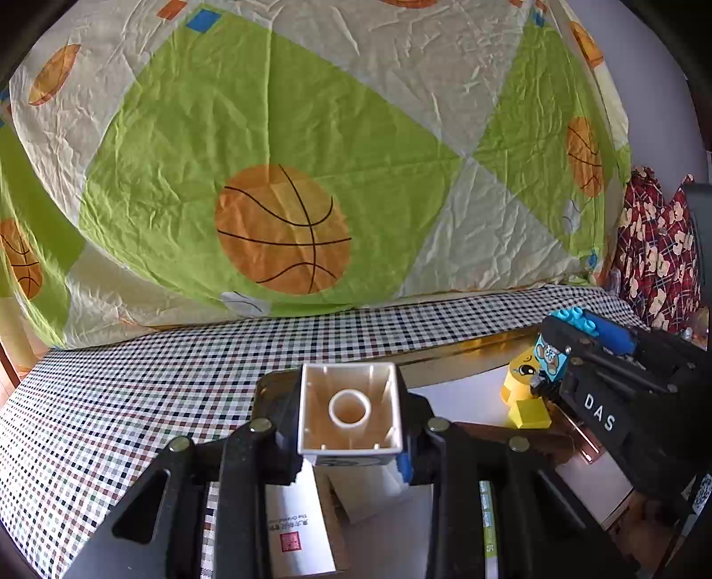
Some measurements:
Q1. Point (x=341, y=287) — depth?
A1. The picture puts point (x=341, y=287) at a depth of 34.2 centimeters.

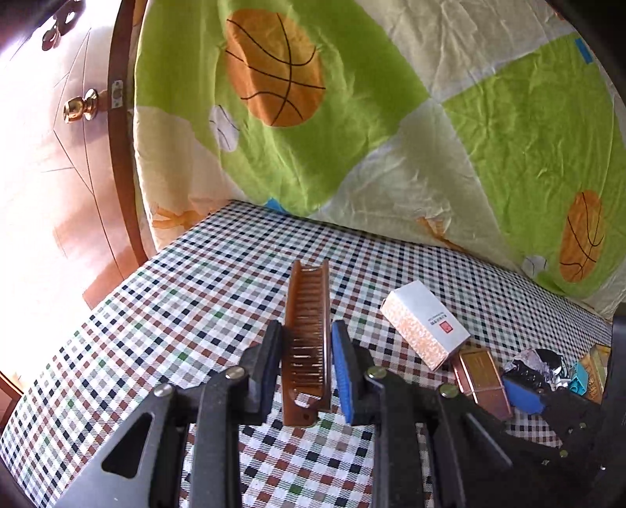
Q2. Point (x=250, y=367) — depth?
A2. The picture puts point (x=250, y=367) at a depth of 8.3 centimeters.

